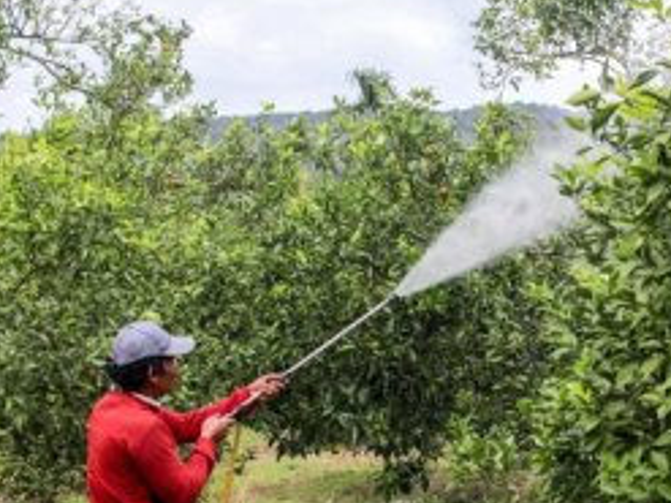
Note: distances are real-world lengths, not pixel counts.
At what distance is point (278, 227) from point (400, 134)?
138 cm

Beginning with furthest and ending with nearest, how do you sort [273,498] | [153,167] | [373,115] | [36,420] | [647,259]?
[273,498] → [153,167] → [373,115] → [36,420] → [647,259]

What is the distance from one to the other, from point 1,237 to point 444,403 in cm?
393

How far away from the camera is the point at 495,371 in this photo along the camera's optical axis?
10.00 m

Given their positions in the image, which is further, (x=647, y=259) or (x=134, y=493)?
(x=134, y=493)

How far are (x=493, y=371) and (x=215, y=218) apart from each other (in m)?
3.61

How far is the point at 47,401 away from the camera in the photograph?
8.84 meters

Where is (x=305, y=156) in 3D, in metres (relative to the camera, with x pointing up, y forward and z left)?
(0.90, 11.08, 0.27)

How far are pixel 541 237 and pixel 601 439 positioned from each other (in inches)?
177

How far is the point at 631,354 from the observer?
224 inches

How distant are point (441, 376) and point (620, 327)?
4183 millimetres

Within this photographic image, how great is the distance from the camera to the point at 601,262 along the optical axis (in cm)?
658

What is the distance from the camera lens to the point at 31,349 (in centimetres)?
870

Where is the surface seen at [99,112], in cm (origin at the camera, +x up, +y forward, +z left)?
(231, 1993, 394)

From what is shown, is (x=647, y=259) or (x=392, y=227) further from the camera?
(x=392, y=227)

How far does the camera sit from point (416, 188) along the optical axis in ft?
33.6

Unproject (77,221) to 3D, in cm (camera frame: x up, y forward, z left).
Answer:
(23, 957, 208)

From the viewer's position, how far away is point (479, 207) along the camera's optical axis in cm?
1001

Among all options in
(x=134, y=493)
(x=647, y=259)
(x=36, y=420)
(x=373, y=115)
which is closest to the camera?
(x=647, y=259)

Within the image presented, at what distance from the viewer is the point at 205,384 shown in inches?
409

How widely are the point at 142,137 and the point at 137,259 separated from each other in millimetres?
2396

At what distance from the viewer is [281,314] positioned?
10157mm

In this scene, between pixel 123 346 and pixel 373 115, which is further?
pixel 373 115
